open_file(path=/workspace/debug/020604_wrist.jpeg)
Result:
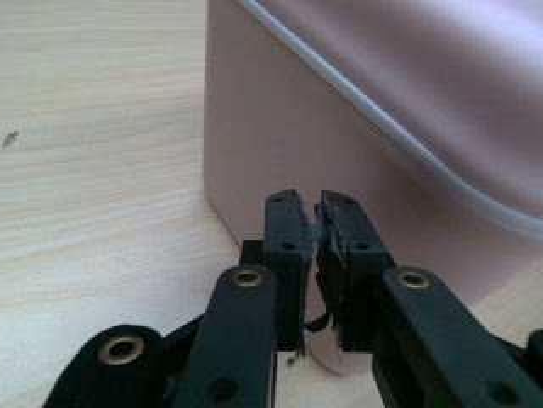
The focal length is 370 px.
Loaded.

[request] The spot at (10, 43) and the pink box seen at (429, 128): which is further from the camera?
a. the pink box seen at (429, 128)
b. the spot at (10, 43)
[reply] b.
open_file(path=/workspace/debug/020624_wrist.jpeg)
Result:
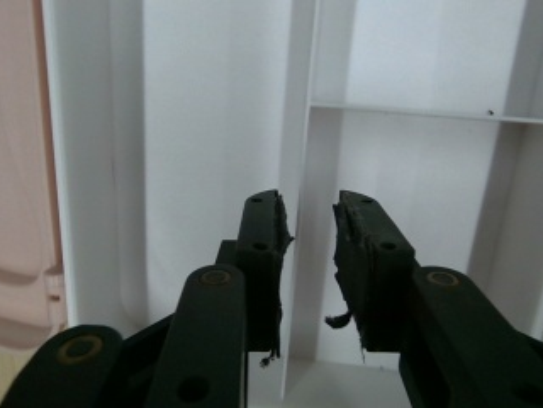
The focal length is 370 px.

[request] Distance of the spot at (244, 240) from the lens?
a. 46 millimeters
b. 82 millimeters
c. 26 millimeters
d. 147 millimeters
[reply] b.
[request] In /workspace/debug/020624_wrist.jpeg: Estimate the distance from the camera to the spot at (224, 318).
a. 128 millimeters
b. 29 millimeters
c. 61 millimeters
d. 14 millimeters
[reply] c.
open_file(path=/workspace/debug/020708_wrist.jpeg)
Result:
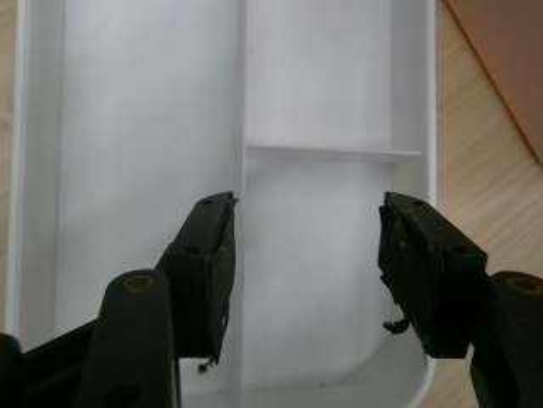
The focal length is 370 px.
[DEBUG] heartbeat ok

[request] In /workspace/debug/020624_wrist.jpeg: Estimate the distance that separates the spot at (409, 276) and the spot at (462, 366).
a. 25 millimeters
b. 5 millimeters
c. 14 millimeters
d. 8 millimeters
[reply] a.
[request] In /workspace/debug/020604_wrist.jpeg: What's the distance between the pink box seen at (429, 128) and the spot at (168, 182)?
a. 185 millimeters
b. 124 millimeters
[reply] a.
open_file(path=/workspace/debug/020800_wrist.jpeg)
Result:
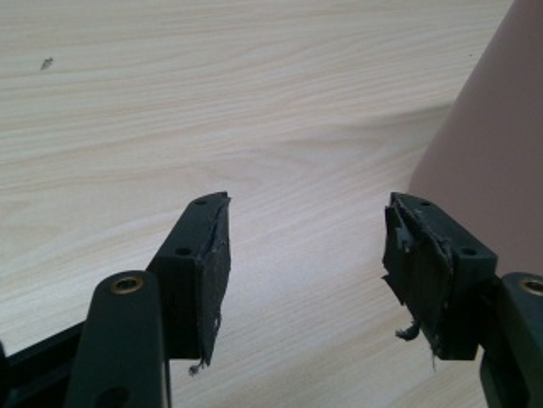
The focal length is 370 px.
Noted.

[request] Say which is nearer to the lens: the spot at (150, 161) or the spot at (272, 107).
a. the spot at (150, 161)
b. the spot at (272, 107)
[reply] a.
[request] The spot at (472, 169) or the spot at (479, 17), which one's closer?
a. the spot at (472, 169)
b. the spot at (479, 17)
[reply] a.
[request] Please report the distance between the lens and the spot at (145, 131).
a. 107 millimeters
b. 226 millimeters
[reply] b.
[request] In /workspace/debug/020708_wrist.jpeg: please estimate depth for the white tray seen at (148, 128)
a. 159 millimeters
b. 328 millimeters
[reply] a.
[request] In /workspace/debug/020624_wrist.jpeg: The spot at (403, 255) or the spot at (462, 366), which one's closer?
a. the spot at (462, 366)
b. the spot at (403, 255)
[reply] a.
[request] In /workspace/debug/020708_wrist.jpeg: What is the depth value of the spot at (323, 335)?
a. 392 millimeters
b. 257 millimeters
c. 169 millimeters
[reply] c.
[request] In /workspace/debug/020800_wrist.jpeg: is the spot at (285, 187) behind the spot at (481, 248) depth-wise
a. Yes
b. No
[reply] a.
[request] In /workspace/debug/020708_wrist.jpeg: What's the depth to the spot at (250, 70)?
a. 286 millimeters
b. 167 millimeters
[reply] b.
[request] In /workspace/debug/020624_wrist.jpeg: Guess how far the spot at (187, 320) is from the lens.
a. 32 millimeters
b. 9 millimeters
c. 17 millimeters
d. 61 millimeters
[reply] d.
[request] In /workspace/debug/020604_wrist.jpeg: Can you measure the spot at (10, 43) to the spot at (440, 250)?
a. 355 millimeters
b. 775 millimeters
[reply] a.
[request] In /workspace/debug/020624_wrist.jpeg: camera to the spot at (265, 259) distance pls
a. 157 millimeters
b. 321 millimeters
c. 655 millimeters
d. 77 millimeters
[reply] d.
